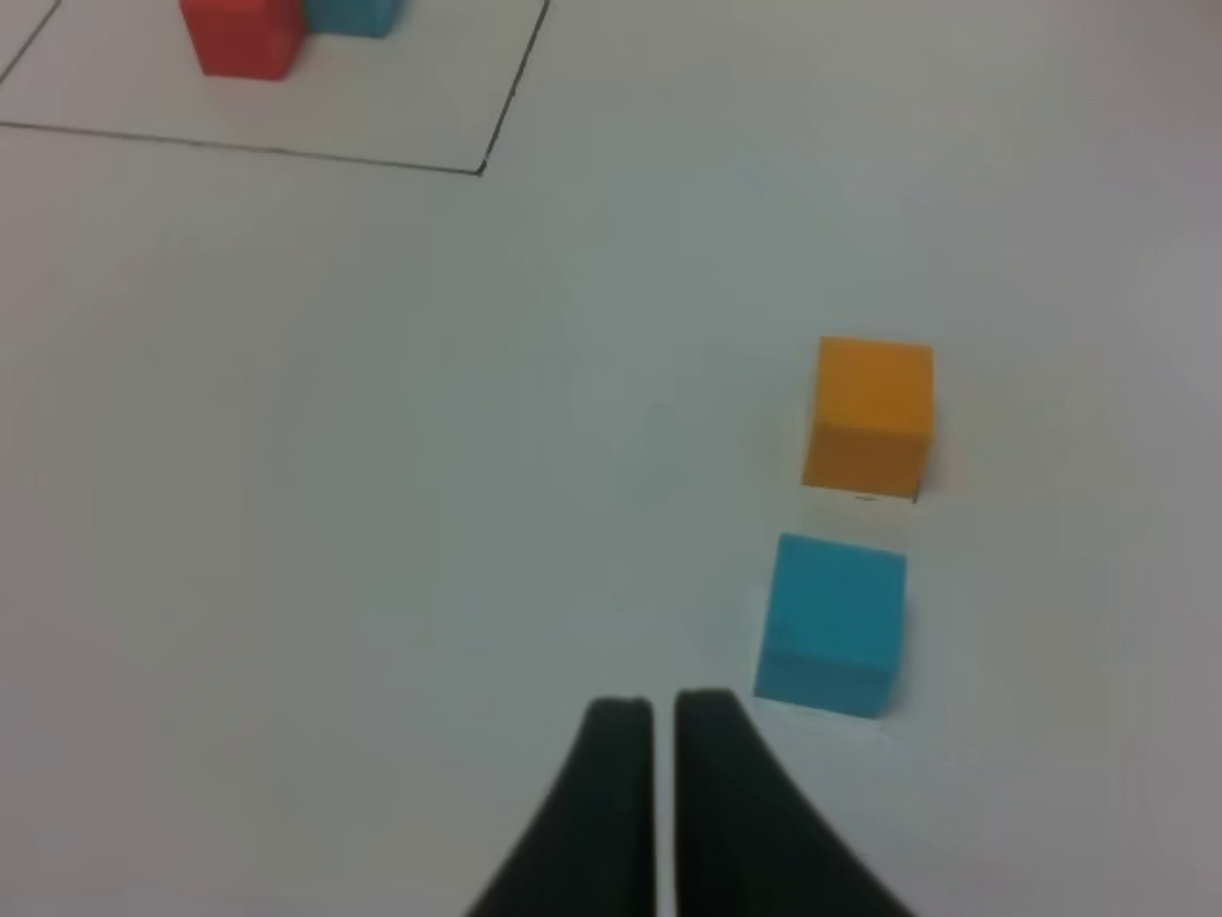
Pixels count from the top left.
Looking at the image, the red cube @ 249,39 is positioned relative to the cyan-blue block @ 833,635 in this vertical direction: up.
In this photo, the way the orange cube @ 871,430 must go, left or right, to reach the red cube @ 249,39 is left.
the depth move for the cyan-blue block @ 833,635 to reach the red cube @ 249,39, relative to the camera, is farther
